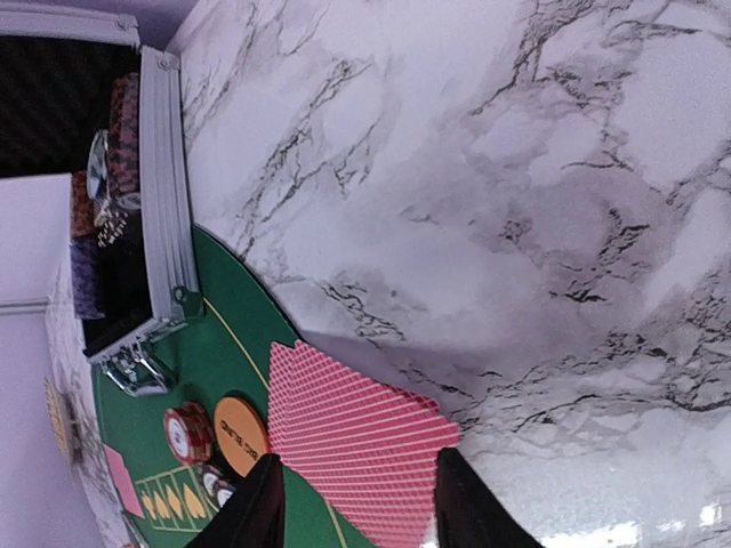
Question: At what distance from the camera does the spot at (x=473, y=356) appear? A rough figure will do. Spell it out.
Answer: Twelve centimetres.

Question: Need depth of the spot at (x=515, y=384) from the camera. A rough figure will do. Spell it out.
Answer: Eleven centimetres.

Question: What distance is the spot at (x=99, y=152) from the camera at? A rough figure will do. Spell it out.
Answer: Twenty-seven centimetres.

